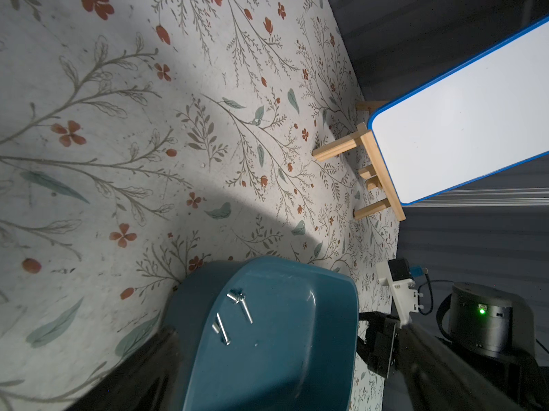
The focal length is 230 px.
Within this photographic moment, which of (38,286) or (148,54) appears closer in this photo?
(38,286)

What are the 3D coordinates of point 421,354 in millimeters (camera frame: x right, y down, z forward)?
(52, 49, 78)

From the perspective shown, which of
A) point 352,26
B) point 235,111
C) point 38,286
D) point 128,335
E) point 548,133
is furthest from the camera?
point 352,26

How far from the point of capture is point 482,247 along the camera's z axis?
652mm

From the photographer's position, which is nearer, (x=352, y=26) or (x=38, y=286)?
(x=38, y=286)

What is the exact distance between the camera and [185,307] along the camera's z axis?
0.496 ft

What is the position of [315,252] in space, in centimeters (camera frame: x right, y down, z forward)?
(6.3, 6.7, 34.2)

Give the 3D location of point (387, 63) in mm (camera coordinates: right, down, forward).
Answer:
(239, -281, 472)

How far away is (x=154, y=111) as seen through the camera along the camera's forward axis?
171 mm

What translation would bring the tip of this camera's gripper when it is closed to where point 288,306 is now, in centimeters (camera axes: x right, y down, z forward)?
(1.2, 6.6, 18.9)

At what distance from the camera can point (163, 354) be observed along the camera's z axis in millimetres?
86

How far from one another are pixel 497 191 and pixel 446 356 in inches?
34.07

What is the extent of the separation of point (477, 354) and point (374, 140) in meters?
0.258

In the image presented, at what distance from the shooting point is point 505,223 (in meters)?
0.644

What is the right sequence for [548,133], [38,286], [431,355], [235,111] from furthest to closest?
[548,133], [235,111], [38,286], [431,355]

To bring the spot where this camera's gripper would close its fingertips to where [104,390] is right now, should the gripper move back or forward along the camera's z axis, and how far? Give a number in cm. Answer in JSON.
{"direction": "back", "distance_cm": 3.0}

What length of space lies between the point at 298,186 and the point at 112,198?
8.19 inches

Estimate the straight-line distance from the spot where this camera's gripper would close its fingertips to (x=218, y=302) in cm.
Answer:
5.3

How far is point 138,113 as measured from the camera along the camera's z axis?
163 millimetres

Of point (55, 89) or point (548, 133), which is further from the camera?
point (548, 133)

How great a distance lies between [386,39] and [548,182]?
23.45 inches

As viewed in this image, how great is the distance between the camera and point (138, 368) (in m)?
0.073

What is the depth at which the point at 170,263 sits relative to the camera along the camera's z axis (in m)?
0.179

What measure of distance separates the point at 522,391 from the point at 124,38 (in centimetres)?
45.5

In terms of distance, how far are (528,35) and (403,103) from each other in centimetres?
11.9

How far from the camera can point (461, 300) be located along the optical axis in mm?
257

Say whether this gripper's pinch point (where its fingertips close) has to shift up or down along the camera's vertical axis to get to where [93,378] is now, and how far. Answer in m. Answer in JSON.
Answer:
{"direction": "down", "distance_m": 0.047}
